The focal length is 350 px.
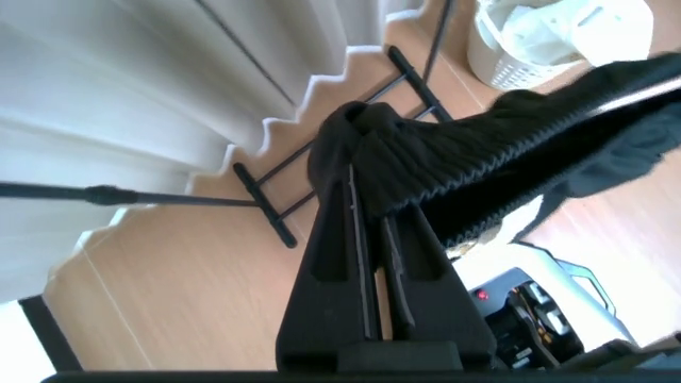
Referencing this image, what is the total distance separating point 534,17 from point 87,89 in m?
1.361

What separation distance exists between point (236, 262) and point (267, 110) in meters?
0.622

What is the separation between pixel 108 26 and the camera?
2.076 ft

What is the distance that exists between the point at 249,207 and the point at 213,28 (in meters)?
0.791

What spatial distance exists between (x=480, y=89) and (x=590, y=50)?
15.31 inches

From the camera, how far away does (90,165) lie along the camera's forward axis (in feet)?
3.145

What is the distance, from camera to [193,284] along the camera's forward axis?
1.436 meters

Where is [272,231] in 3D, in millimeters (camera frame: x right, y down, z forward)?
(-257, 161, 1402)

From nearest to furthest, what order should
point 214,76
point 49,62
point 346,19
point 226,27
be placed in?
point 49,62
point 226,27
point 214,76
point 346,19

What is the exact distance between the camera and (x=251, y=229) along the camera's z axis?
141.8 cm

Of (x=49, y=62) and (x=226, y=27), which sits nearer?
(x=49, y=62)

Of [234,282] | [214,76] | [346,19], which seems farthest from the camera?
[234,282]

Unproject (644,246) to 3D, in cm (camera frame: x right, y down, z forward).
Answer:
(105.9, 18.9, 118.4)

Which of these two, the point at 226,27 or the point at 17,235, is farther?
the point at 17,235

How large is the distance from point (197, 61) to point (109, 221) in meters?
0.933

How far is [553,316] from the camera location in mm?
1023

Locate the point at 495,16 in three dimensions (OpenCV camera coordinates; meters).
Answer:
(0.592, -0.654, 1.287)

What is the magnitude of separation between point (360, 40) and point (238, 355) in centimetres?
131.1

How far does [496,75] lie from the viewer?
3.878 ft

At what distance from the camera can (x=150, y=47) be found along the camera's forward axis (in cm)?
74.3

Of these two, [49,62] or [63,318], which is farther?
[63,318]

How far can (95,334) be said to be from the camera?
1.490m

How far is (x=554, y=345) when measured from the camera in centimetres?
105.9
